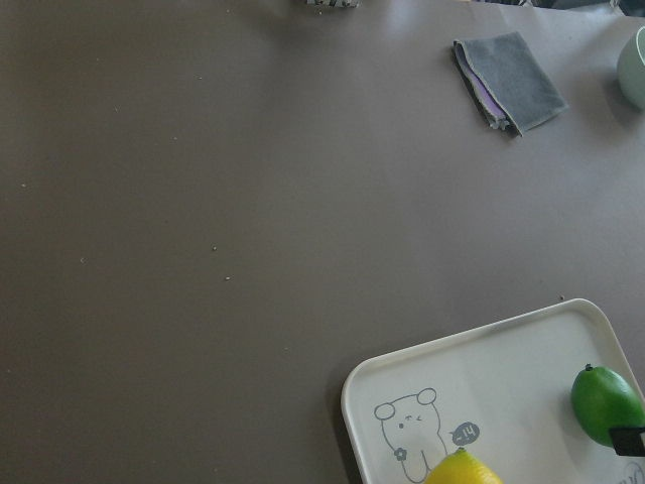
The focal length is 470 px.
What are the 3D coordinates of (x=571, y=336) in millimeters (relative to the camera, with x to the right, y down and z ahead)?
(247, 91, 464)

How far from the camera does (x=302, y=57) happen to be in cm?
47.3

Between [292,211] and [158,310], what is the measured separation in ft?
0.451

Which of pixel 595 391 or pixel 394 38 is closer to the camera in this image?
pixel 595 391

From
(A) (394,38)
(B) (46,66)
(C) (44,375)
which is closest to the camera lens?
(C) (44,375)

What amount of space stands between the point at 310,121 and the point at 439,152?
0.470 ft

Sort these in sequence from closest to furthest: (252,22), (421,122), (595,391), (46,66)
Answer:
(46,66) < (595,391) < (252,22) < (421,122)

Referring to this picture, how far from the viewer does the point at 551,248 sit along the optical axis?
50.0 centimetres

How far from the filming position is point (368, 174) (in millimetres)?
450

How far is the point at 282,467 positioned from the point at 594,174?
495 millimetres

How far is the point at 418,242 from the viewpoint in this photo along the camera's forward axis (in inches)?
17.37

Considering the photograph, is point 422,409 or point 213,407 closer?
point 213,407

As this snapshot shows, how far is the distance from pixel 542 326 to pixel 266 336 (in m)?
0.275

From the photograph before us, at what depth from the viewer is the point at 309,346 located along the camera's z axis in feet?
1.209

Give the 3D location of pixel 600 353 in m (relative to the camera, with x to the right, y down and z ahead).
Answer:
(0.278, 0.109, 0.469)

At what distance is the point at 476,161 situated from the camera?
0.507m

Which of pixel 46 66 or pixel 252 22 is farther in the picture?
pixel 252 22

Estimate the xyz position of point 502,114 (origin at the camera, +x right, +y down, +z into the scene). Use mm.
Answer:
(206, -150, 538)

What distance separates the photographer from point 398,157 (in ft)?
1.544

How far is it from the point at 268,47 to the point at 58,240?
267 mm

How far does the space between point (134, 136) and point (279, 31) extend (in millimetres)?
193

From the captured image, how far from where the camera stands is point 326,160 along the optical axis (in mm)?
438

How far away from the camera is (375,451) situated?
35.5 cm
